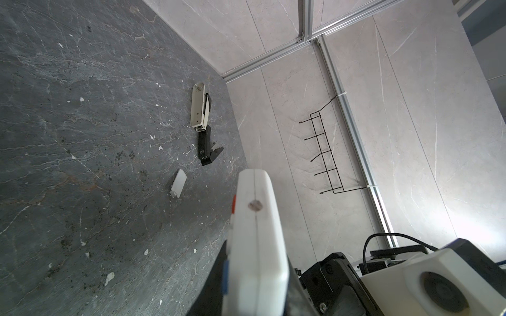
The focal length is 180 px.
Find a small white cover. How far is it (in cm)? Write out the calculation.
Location: (178, 183)
Endpoints: (173, 197), (183, 170)
Span in pixels = √((183 - 173)² + (197 - 170)²) = 29 px
True span ≈ 5.9 cm
Distance from the camera = focal length · true span / span in pixels = 180 · 5.9 / 29 = 36.6 cm
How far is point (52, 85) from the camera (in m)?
0.213
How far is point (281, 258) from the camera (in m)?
0.045
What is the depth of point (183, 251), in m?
0.327
